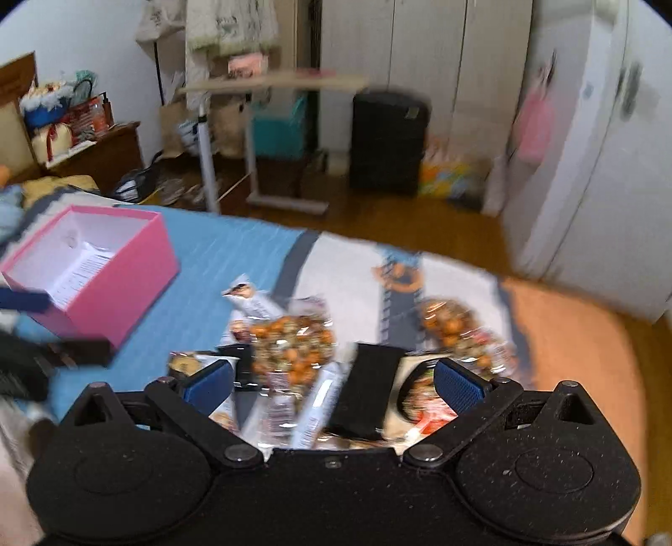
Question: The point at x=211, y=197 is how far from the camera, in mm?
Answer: 1053 millimetres.

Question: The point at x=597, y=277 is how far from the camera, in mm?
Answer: 1001 millimetres.

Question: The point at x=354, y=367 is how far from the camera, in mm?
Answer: 319 millimetres.

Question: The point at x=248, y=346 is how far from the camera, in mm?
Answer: 359 millimetres.

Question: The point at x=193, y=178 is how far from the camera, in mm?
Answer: 1591 millimetres.

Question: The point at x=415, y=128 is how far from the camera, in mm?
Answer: 1256 millimetres.

